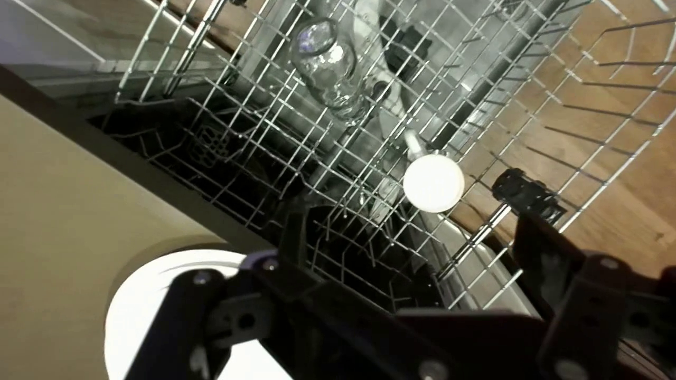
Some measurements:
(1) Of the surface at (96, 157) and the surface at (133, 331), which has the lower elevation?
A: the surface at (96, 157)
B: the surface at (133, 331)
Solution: A
